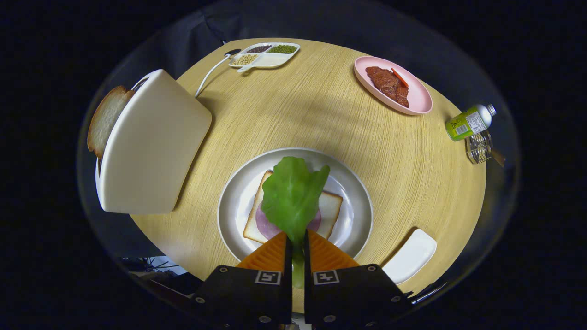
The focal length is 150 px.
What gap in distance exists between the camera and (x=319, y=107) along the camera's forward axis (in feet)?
0.796

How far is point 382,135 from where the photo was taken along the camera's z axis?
0.736 ft

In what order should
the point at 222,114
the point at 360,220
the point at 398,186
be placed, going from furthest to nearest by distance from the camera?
the point at 222,114
the point at 398,186
the point at 360,220

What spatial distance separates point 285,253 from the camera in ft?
0.310

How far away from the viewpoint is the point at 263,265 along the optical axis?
78 millimetres

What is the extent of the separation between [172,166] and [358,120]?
30.7 cm

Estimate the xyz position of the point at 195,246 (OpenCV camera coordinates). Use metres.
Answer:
(-0.175, 0.160, 0.185)

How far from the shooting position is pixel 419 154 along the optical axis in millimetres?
212

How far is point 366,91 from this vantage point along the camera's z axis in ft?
0.829

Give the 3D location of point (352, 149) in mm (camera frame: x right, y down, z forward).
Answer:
(91, -29, 220)

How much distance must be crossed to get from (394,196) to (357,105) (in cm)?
19.4

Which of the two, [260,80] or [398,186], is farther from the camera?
[260,80]

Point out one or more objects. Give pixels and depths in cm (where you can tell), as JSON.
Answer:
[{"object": "toaster", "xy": [151, 146]}, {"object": "white plate", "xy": [356, 202], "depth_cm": 18.4}, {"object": "white tray", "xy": [411, 255], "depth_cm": 16.0}, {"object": "pink plate", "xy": [419, 97]}, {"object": "leafy greens", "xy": [292, 197]}, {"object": "round wooden table", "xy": [285, 114], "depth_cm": 24.1}]

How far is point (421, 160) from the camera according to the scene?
0.685ft

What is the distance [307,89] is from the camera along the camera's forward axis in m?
0.255

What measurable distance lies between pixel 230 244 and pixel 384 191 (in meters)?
0.239

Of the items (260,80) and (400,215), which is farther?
(260,80)

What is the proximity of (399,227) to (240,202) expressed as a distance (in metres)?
0.252
